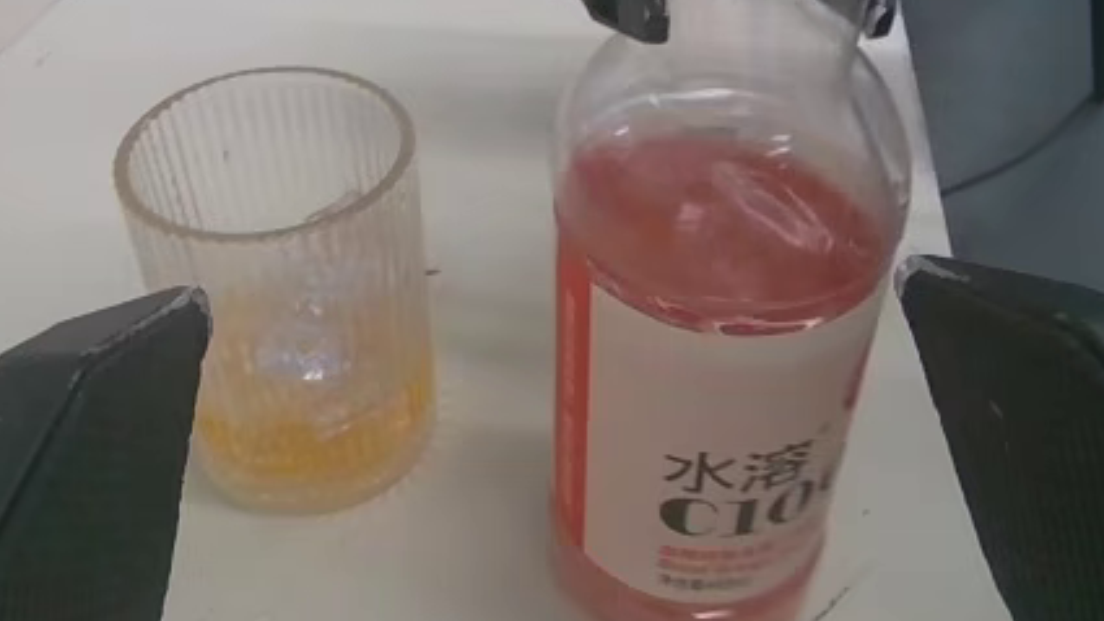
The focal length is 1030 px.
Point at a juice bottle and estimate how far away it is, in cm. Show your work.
Pixel: (731, 159)
Opposite edges: (560, 130), (905, 148)
Apparent size = √((905 − 560)² + (148 − 130)²) = 345 px
True size ≈ 5.9 cm
Depth = focal length × true size ÷ apparent size = 1030 × 5.9 ÷ 345 = 17.6 cm
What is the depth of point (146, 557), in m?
0.079
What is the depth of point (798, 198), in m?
0.166
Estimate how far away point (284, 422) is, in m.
0.242
